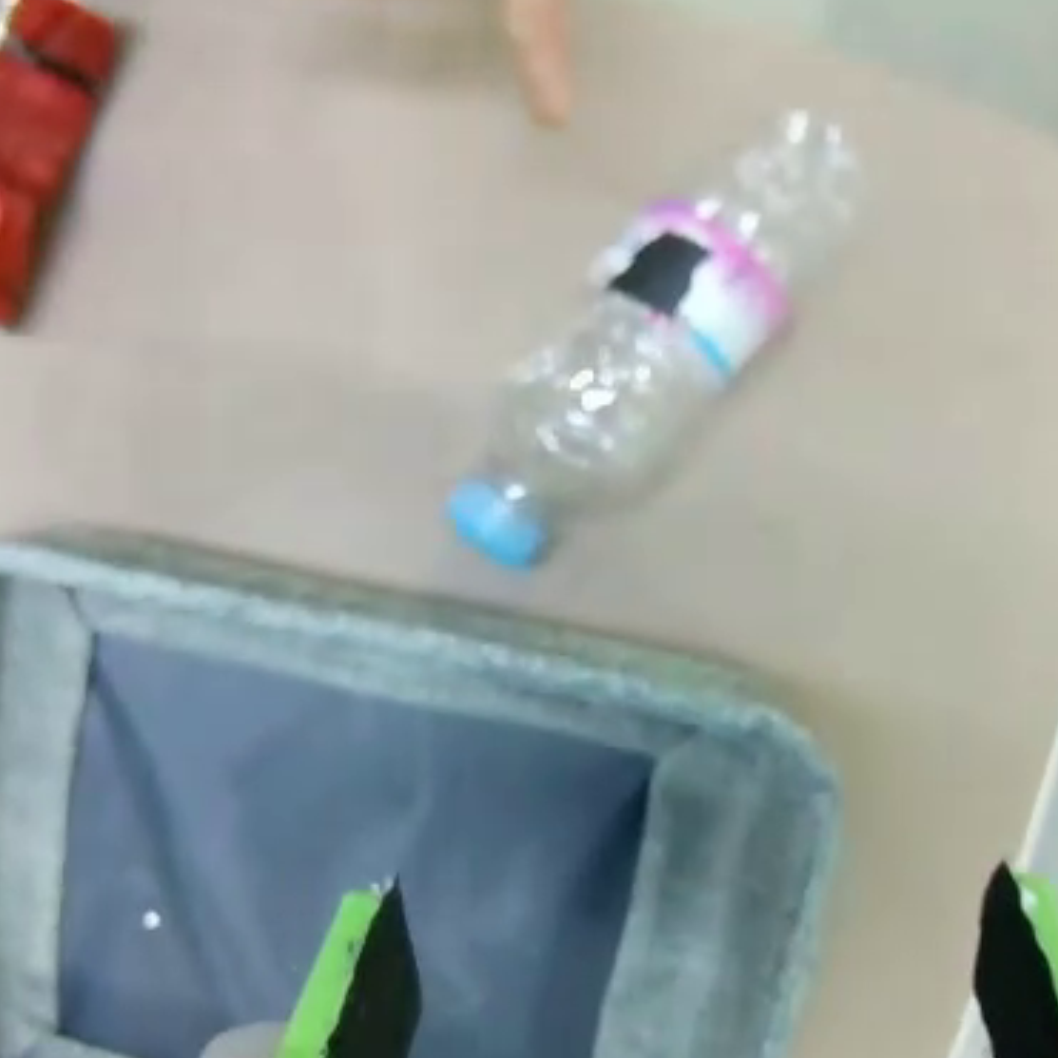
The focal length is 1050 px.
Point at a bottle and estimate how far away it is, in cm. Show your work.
Position in the image: (645, 355)
Edge pixels: (597, 289), (726, 393)
Apparent size = sqrt((726 - 597)**2 + (393 - 289)**2) = 166 px
Physical size ~ 5.1 cm
Distance from the camera = focal length * physical size / apparent size = 1050 * 5.1 / 166 = 32.3 cm
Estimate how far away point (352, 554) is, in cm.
34.5
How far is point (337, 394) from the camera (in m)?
0.341
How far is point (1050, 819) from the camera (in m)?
1.291
